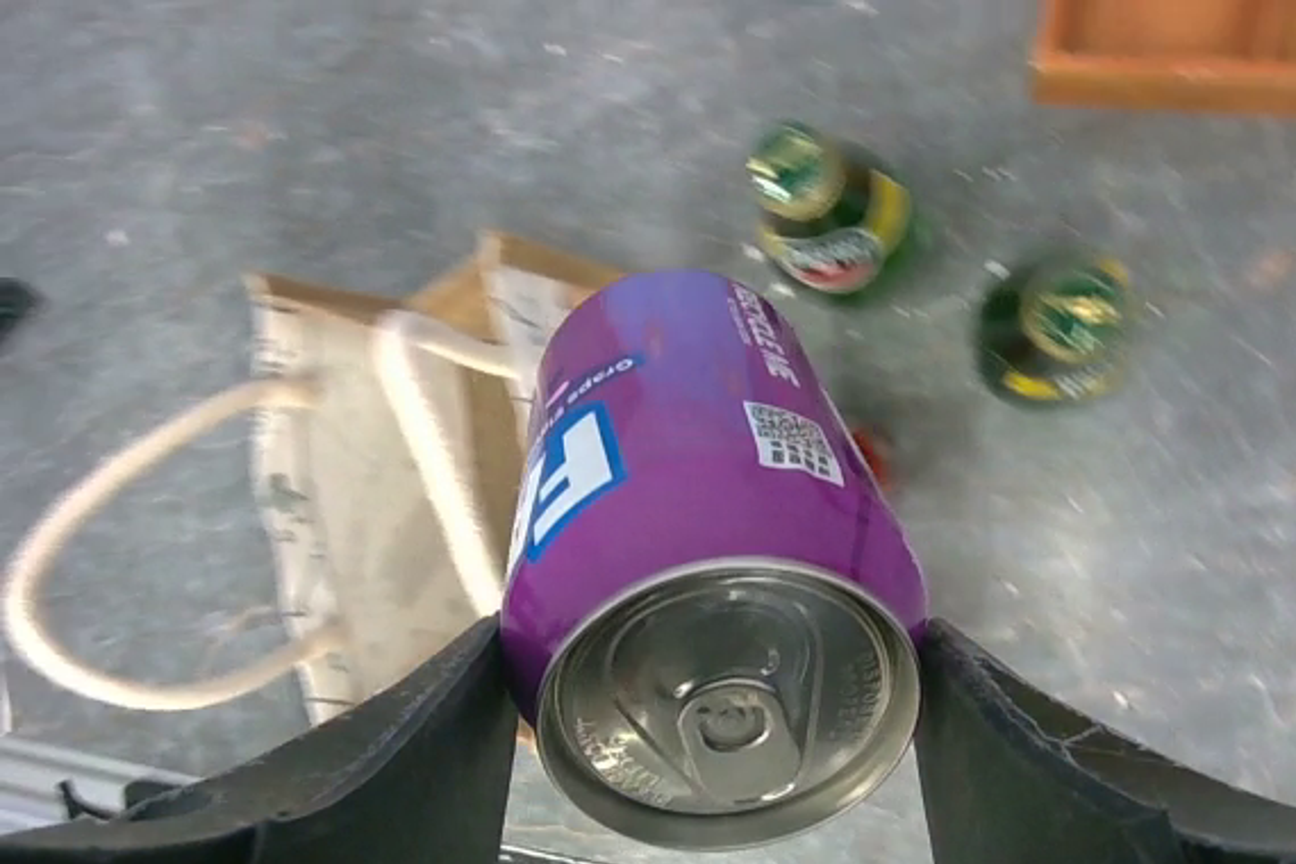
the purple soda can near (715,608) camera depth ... 120 millimeters
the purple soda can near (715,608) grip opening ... 60 millimeters
